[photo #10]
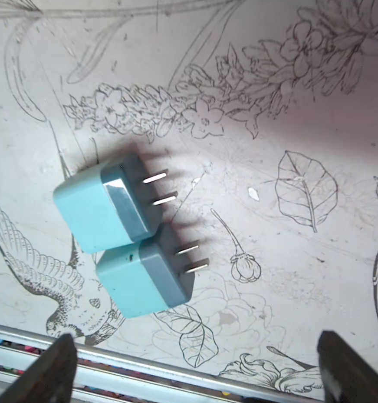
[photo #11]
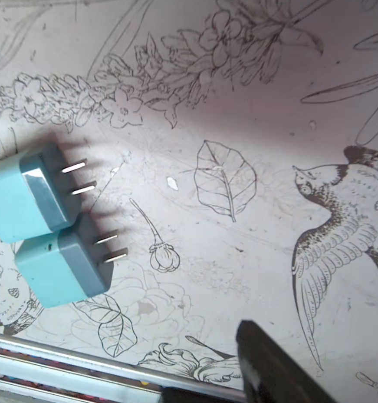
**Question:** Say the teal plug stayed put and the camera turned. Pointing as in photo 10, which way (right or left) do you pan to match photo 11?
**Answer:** right

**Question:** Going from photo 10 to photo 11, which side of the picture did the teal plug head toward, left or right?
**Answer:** left

